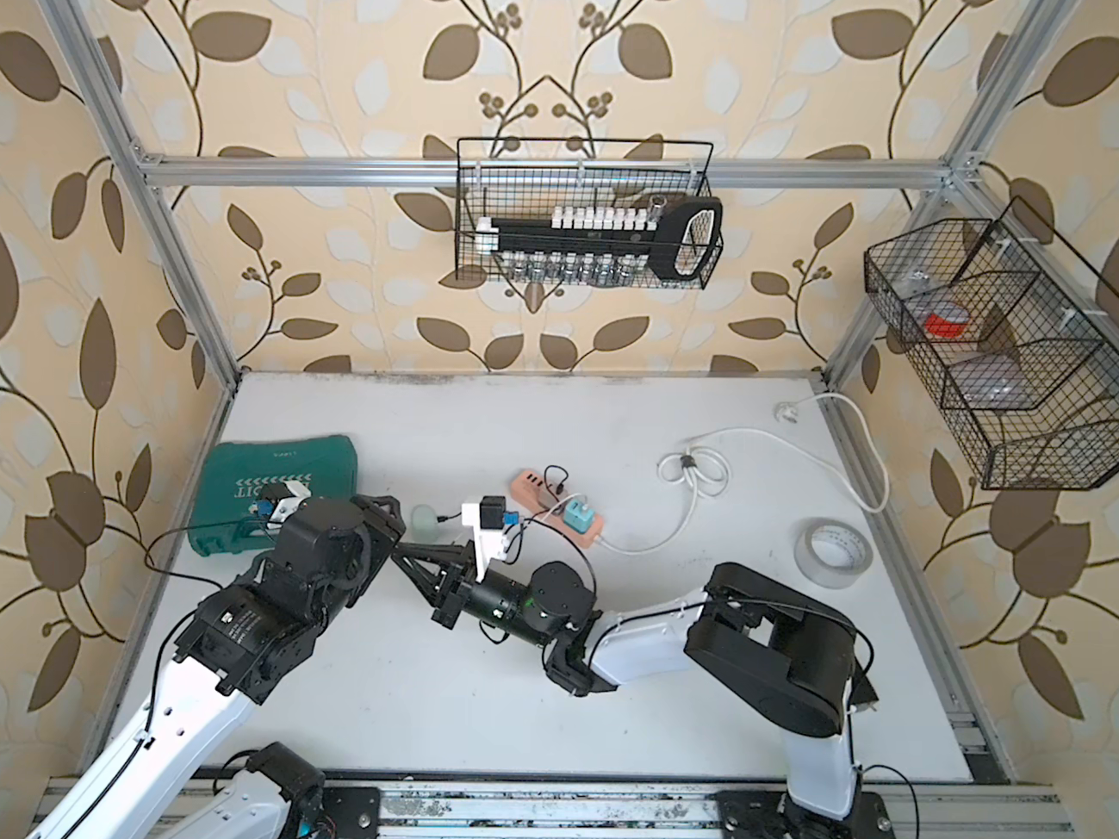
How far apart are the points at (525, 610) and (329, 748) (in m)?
0.381
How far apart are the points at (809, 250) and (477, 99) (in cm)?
59.7
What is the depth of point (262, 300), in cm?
113.6
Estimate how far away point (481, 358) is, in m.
1.241
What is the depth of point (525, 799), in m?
0.776
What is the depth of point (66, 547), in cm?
82.0
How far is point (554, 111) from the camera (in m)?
0.886
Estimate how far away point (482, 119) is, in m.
0.891
